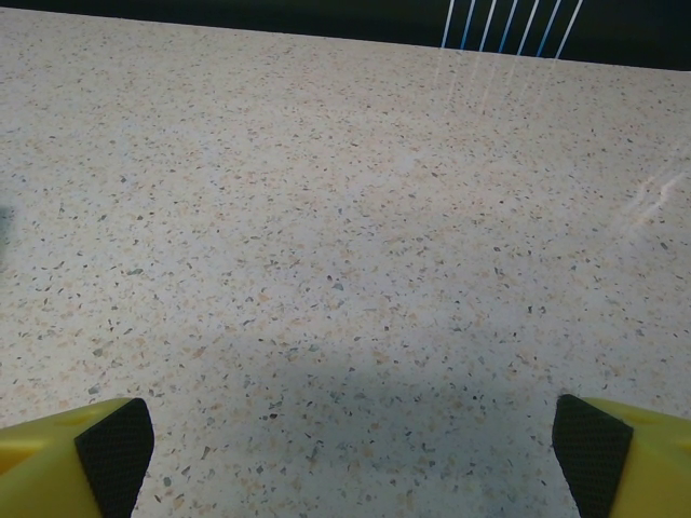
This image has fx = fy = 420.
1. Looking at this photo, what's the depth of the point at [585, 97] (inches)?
About 13.5 in.
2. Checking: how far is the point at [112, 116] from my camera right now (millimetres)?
Somewhere near 293 mm.
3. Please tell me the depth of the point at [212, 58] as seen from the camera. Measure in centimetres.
About 35.1 cm from the camera.
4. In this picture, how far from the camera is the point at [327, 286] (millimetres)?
Somewhere near 210 mm.
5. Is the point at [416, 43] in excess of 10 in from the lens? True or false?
true
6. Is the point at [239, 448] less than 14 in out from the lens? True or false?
true
